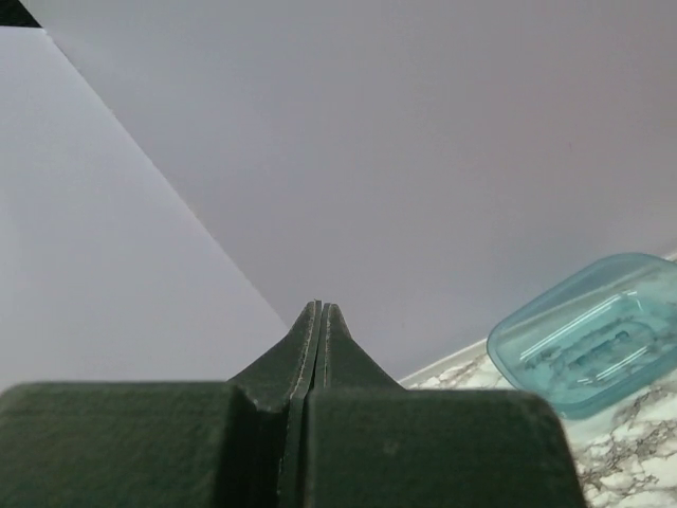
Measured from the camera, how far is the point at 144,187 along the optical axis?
68.0 centimetres

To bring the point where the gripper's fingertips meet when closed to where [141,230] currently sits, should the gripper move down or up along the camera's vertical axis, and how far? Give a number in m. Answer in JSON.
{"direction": "up", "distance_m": 0.063}

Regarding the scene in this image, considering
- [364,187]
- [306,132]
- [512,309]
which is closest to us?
[306,132]

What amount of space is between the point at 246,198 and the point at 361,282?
11.26 inches

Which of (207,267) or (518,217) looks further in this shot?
(518,217)

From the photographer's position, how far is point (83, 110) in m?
0.622

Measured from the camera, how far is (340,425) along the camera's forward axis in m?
0.032

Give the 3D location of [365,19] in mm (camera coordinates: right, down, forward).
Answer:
(38, -380, 652)

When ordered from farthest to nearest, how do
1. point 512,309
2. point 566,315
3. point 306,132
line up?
point 512,309 → point 566,315 → point 306,132

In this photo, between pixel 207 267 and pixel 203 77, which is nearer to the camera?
pixel 203 77

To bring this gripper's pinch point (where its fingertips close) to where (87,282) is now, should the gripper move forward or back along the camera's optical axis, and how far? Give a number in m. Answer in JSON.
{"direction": "forward", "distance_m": 0.348}

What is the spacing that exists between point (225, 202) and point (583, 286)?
28.89 inches

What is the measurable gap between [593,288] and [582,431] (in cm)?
30.9

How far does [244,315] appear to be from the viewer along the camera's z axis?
30.04 inches

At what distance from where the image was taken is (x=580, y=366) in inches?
29.72

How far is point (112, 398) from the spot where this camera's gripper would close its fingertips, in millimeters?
117

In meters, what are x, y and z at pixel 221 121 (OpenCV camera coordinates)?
(-0.206, -0.238, 0.712)

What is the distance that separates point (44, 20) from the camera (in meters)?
0.625

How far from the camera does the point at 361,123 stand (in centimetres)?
72.5

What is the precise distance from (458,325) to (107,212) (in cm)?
71.4

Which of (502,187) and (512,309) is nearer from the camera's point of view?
(502,187)

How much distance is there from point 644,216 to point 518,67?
408 millimetres

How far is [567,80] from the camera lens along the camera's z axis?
709mm

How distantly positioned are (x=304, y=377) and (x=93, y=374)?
459 millimetres

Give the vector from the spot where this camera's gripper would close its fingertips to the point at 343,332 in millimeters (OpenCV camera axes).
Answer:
(7, 1, -36)

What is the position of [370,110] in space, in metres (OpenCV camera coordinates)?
(0.051, -0.257, 0.716)

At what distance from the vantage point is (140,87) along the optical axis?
680 mm
